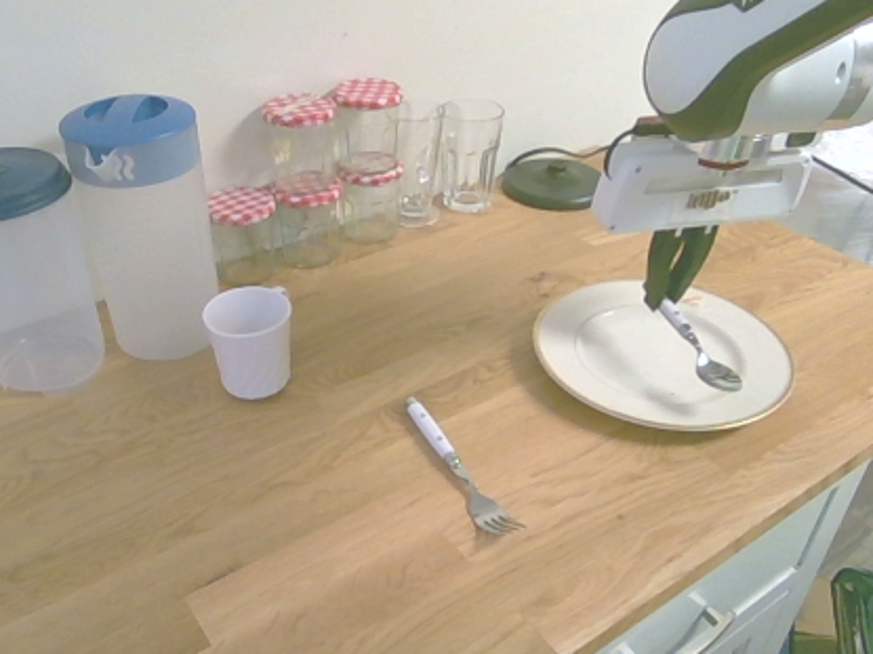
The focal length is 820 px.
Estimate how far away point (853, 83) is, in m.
0.540
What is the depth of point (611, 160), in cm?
68.9
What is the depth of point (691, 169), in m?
0.697
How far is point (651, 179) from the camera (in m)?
0.697
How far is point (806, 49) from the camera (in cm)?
46.8
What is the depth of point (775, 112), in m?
0.541
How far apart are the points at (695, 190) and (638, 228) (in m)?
0.057
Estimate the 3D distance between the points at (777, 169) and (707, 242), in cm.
8.4
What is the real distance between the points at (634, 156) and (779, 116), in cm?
14.5
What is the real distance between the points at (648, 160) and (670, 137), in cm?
3.0
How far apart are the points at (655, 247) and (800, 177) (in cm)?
13.4
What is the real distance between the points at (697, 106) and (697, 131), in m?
0.021
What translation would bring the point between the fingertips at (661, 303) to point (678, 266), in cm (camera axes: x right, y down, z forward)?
0.6, -3.4, -2.8
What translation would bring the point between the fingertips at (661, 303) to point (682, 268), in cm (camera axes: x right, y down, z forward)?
0.8, -3.2, -3.4
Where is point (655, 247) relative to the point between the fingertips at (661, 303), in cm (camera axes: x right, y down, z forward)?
-2.1, -5.0, -4.3
